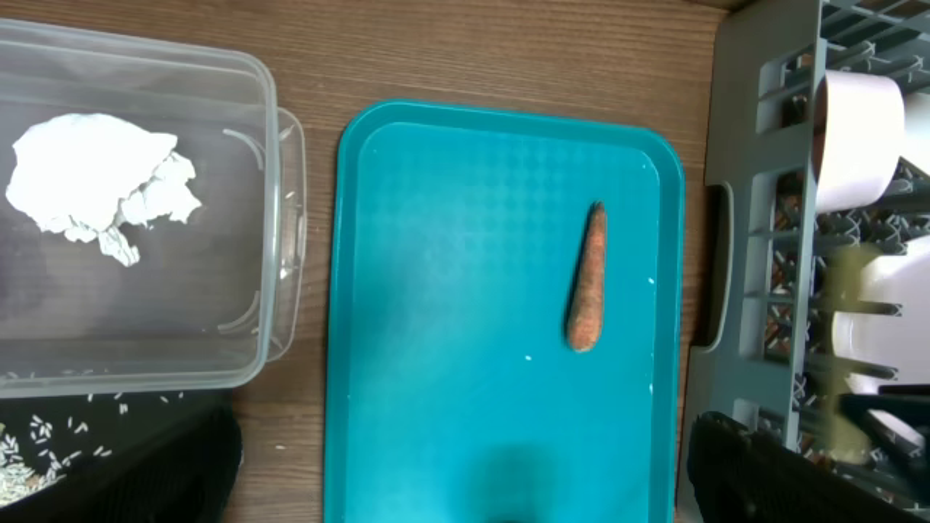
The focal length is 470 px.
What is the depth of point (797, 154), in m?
0.36
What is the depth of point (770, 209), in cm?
38.9
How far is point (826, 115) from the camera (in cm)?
34.2
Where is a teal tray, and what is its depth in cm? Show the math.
Pixel: (496, 429)
Edge pixels: (331, 310), (678, 322)
Span in the image = sqrt((678 - 331)^2 + (322 - 310)^2) = 347 px
Physical span: about 30.1 cm
Distance from the camera = focal length * physical span / span in the image = 470 * 30.1 / 347 = 40.8 cm
